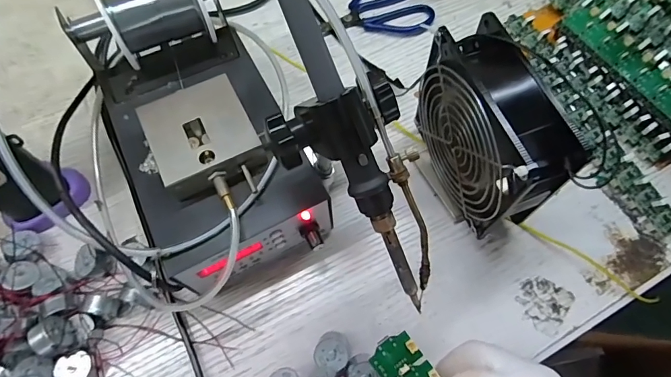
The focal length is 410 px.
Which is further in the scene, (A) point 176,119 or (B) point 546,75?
(B) point 546,75

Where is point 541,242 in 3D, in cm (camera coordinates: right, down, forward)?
(16.7, 4.3, 32.9)

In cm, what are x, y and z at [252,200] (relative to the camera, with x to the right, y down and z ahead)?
(-5.4, 0.8, 27.7)

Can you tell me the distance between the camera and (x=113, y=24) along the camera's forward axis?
0.271 m

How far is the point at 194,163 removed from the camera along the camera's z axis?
0.262m

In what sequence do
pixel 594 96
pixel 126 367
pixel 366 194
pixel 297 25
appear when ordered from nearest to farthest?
1. pixel 297 25
2. pixel 366 194
3. pixel 126 367
4. pixel 594 96

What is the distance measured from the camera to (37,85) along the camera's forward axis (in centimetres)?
41.2

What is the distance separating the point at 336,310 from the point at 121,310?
159 millimetres

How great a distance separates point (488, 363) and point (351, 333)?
9.9 centimetres

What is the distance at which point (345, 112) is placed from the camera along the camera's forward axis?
199 millimetres

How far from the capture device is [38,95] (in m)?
0.407

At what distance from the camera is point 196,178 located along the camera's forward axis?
26.5 centimetres

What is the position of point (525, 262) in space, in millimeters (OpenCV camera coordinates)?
(151, 58, 323)

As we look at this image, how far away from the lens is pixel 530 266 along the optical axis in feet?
1.054

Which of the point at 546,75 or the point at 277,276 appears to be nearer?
the point at 277,276

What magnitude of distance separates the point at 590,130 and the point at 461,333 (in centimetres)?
21.6

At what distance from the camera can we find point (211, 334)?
31.0 cm

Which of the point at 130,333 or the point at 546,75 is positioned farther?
the point at 546,75

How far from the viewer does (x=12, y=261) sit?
319mm

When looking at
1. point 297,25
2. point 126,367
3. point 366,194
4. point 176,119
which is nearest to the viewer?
point 297,25

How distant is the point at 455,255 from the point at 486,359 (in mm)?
89

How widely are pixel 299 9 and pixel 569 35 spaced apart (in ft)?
1.069

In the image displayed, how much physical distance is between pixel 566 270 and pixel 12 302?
40.8cm
